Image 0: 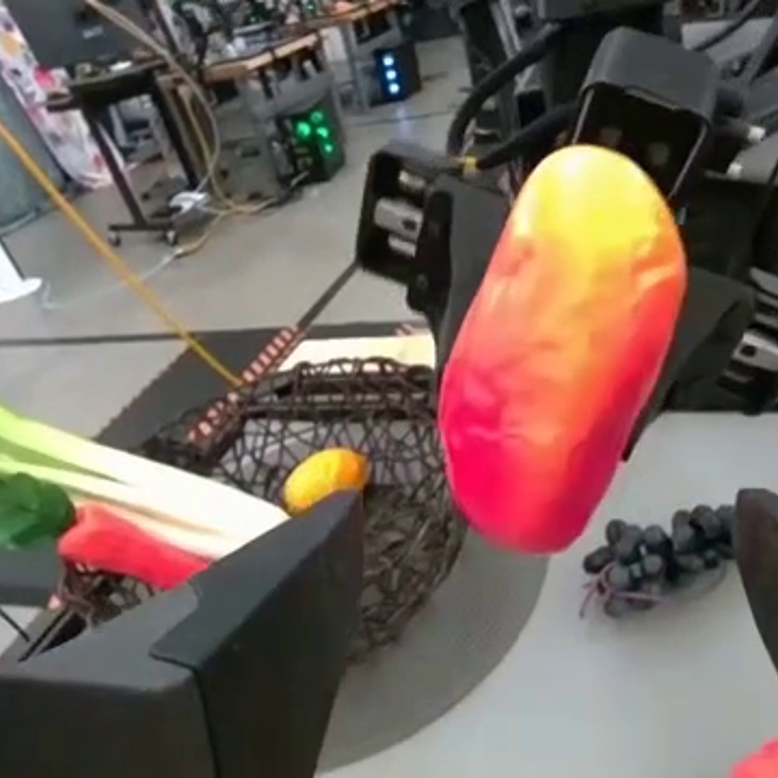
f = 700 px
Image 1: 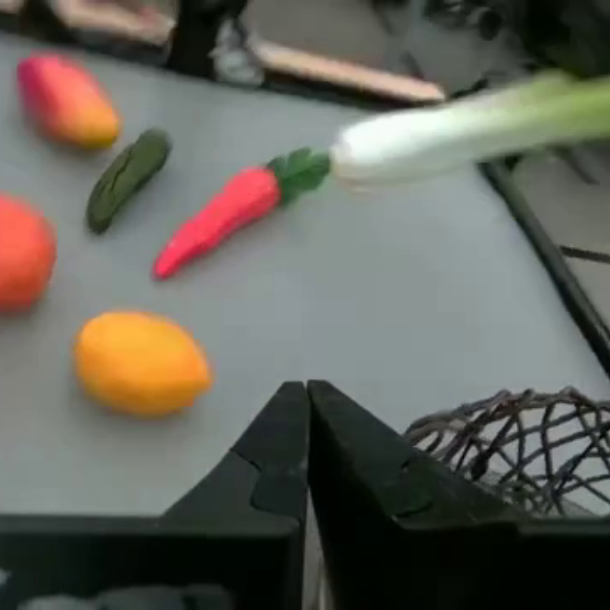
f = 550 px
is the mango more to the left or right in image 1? left
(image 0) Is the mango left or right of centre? right
